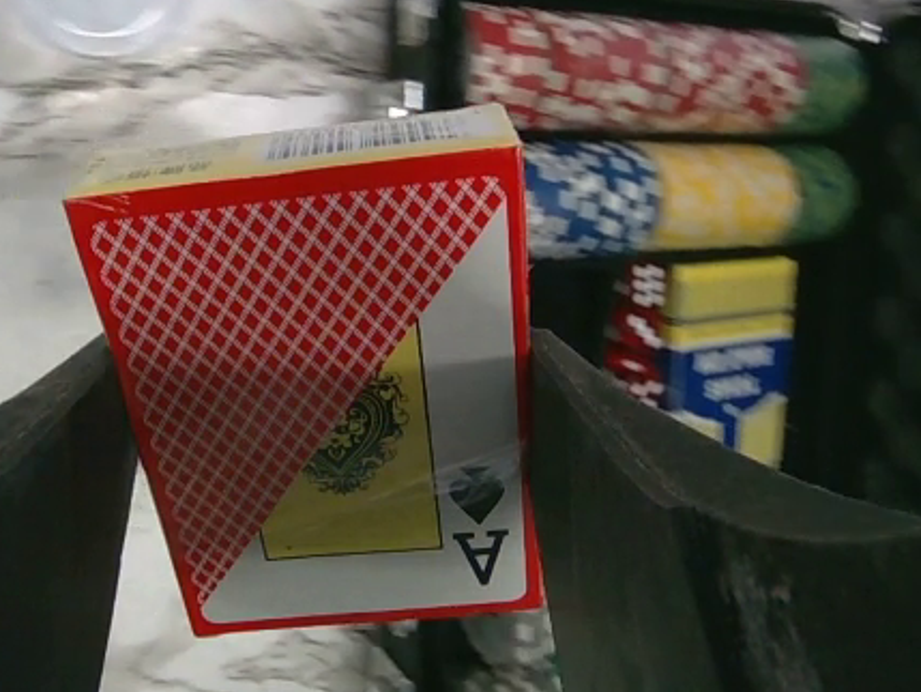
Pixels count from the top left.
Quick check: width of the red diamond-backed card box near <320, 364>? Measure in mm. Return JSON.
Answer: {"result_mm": 61}
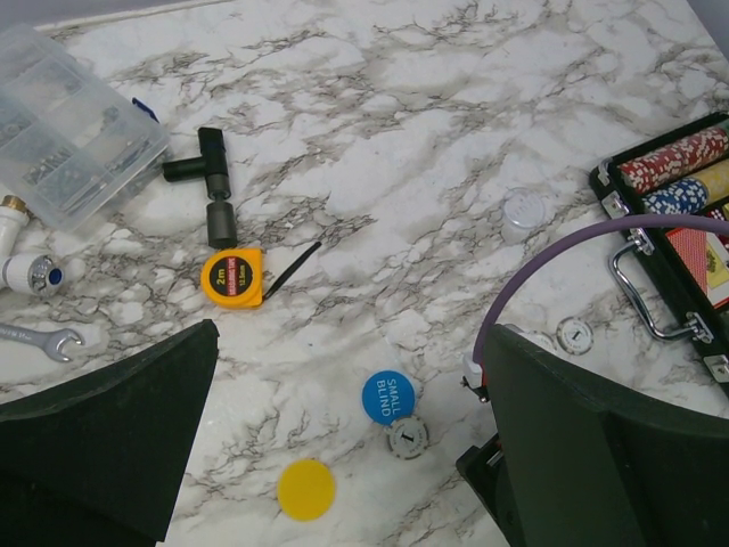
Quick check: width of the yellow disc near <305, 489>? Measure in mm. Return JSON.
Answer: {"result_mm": 51}
